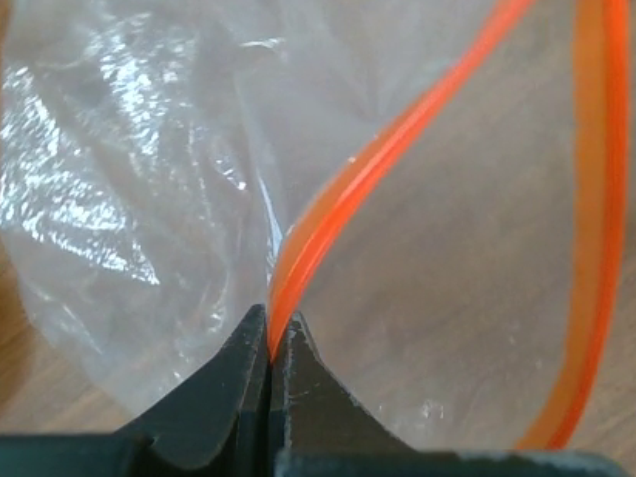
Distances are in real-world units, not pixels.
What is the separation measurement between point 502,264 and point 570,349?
0.059 metres

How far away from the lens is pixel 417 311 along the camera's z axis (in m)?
0.332

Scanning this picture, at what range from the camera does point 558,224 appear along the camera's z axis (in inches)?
12.99

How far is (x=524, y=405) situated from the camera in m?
0.330

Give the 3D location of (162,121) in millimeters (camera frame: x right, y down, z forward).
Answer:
(-86, -65, 332)

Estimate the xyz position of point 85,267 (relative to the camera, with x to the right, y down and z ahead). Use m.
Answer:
(-0.130, 0.016, 0.336)

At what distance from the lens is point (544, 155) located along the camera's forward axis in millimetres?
330

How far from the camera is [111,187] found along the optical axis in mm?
333

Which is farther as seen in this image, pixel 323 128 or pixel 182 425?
pixel 323 128

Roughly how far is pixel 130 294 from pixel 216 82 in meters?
0.127

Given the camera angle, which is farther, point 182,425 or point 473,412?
point 473,412

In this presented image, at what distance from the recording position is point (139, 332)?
1.100 ft

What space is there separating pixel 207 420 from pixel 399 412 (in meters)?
0.268

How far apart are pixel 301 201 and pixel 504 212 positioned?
0.111 metres

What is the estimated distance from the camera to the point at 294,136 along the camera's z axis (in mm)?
330

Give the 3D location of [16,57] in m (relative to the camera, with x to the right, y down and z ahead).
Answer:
(-0.175, -0.105, 0.341)

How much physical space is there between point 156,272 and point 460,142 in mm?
182

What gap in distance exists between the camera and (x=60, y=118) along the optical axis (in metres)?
0.337

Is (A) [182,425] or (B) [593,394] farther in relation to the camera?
(B) [593,394]

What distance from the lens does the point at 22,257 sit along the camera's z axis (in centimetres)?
33.9

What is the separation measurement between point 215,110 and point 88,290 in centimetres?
12.4
